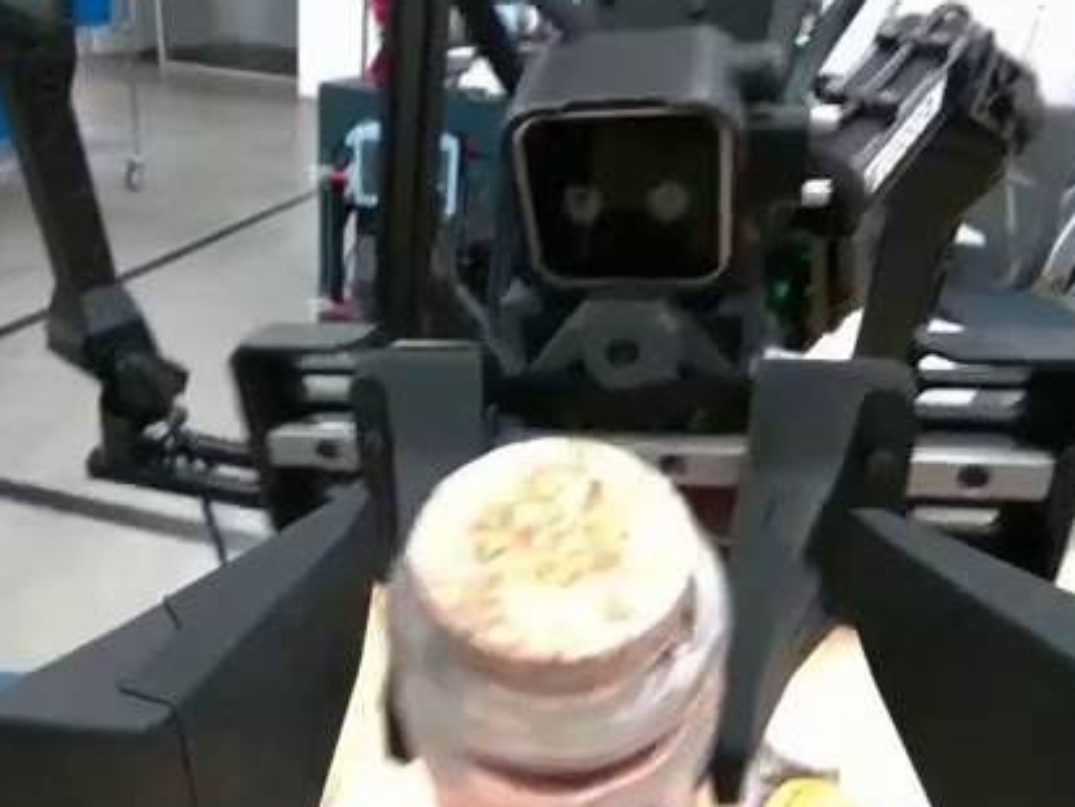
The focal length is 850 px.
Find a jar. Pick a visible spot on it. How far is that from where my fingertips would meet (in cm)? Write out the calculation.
Where the fingertips would meet: pixel (616, 539), depth ≈ 10.9 cm
Jar: pixel (558, 600), depth ≈ 8.3 cm
Ahead = object depth - fingertip depth = 8.3 - 10.9 = -2.6 cm
Right of the fingertips ≈ -0.8 cm
Down from the fingertips ≈ 0.2 cm
Straight-line distance = √(ahead² + right² + down²) = √((-2.6)² + (-0.8)² + 0.2²) = 2.7 cm
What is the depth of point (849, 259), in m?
0.28
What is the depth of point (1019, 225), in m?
3.09
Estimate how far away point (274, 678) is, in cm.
7.5
